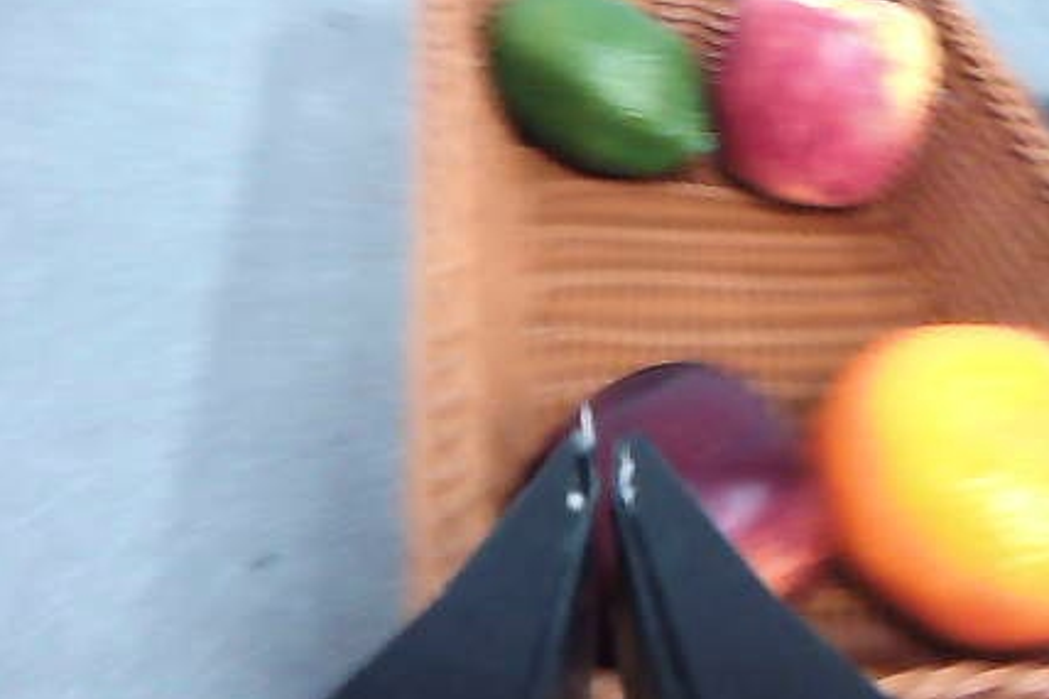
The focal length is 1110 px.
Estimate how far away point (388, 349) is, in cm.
33.0
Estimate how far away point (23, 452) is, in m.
0.289
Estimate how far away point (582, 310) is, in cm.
33.6
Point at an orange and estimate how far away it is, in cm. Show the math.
Location: (1001, 479)
Edges: (998, 327), (998, 648)
Span in pixels = 648 - 327 = 321 px
Real span: about 7.3 cm
Depth = focal length * real span / span in pixels = 1110 * 7.3 / 321 = 25.2 cm
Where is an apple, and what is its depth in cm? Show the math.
Location: (824, 91)
Edges: (721, 73), (928, 123)
Span in pixels = sqrt((928 - 721)^2 + (123 - 73)^2) = 213 px
Real span: about 6.9 cm
Depth = focal length * real span / span in pixels = 1110 * 6.9 / 213 = 36.0 cm
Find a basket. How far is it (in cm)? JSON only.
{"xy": [564, 278], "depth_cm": 34.5}
